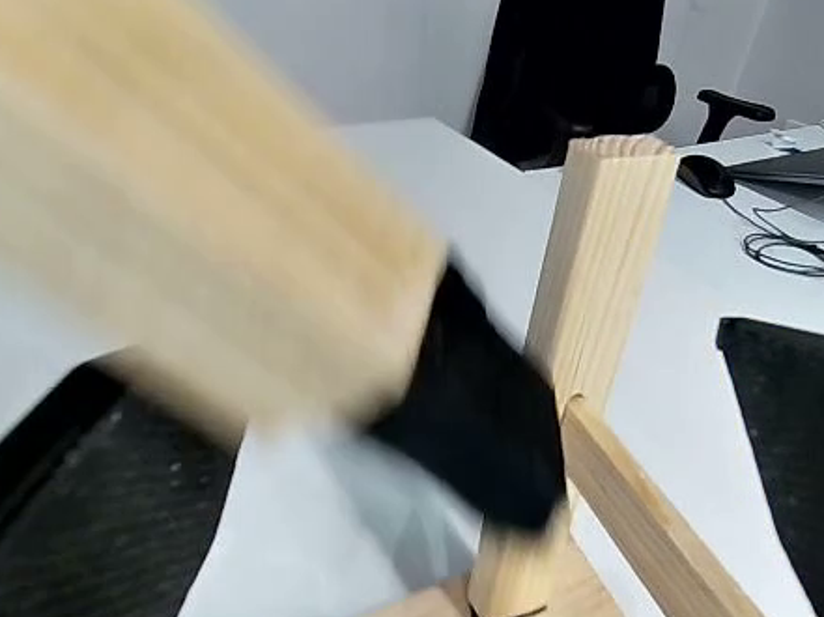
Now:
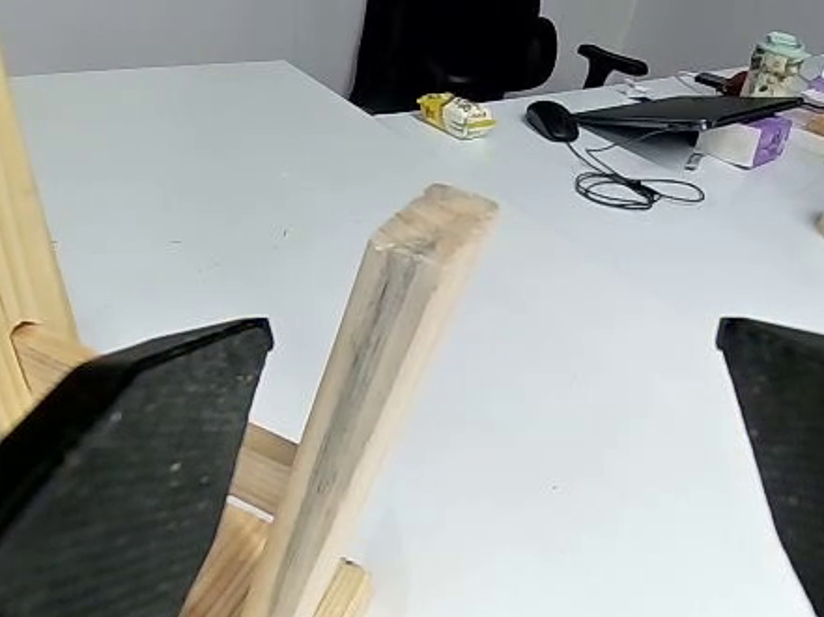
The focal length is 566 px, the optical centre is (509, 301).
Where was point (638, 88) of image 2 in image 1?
[785, 139]
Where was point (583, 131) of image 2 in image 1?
[740, 187]
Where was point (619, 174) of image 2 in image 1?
[789, 235]
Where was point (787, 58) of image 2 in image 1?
out of view
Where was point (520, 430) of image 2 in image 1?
[757, 550]
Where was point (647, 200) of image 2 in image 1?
out of view
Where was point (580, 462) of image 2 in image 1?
out of view
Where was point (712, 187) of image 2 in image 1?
out of view
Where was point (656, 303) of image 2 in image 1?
out of view
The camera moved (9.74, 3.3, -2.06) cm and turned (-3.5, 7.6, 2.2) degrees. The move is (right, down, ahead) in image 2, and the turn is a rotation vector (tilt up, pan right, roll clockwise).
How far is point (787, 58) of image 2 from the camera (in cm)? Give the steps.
Same point in image 1: out of view, so can't triangulate
Depth ≈ 93.6 cm
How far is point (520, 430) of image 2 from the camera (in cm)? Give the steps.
Same point in image 1: (757, 550)
Lens distortion: small
With the camera's turn undone = (757, 550) rotated by (3.5, -7.6, -2.2) degrees = (675, 492)
Parallax in x = 675 − 520 = 155 px
Pixels from centre = 675 − 509 = 166 px
Depth = (focal length × move right − pixels from centre × move ahead) ÷ parallax = (566 × 9.74 − 166 × (-2.06)) ÷ 155 = (5512.84 − (-341.96)) ÷ 155 = 5854.8 ÷ 155 = 37.8 cm
